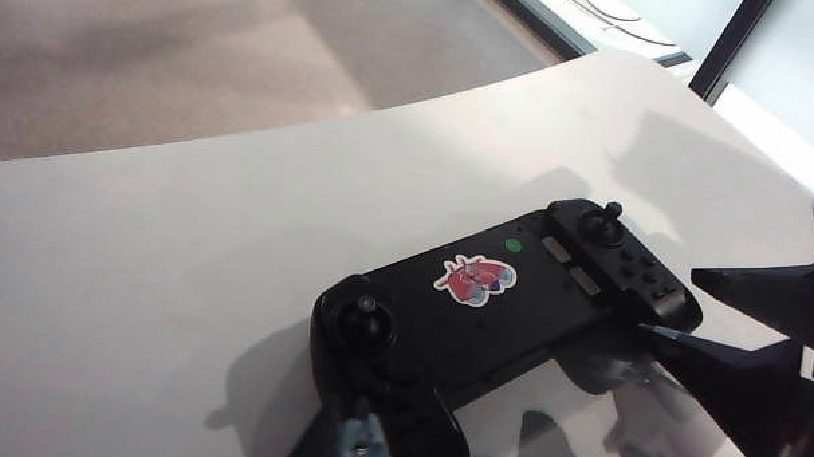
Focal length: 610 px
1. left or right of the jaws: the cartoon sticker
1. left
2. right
2.
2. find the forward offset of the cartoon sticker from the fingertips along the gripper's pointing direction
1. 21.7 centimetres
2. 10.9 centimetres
1.
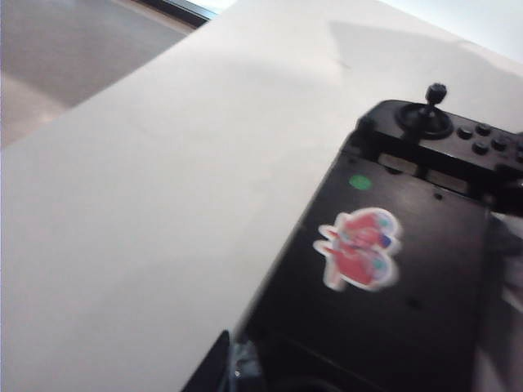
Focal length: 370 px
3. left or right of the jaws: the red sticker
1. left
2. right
2.
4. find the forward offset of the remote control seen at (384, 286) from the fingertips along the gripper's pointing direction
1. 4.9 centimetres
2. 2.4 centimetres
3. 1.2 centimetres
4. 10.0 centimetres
1.
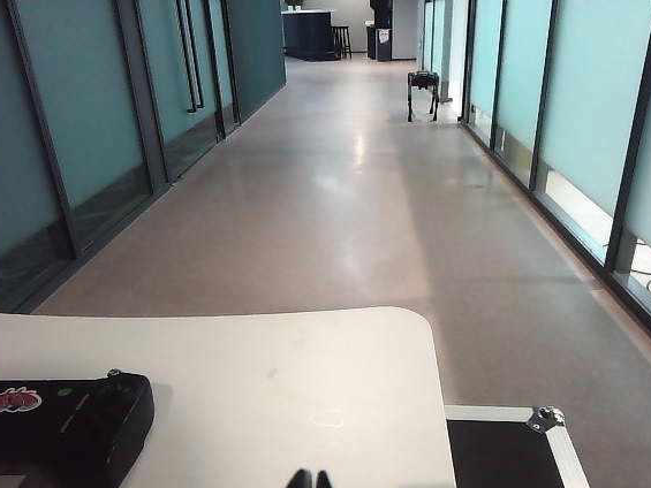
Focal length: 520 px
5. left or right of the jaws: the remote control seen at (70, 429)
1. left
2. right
1.
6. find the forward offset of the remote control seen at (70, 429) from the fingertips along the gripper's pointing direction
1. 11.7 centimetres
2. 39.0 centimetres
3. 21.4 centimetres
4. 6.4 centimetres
3.
